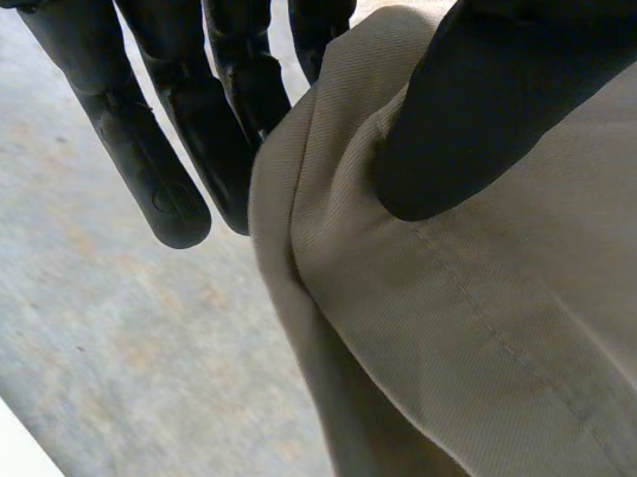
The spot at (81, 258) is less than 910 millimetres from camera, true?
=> yes
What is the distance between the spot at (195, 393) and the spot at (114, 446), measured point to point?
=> 135 millimetres
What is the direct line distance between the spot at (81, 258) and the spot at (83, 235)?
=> 34 millimetres
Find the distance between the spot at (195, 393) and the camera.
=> 692 millimetres
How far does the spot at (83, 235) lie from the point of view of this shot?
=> 695 millimetres
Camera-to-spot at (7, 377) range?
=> 651 millimetres
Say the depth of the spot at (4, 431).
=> 610 millimetres
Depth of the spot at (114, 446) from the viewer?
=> 664 millimetres
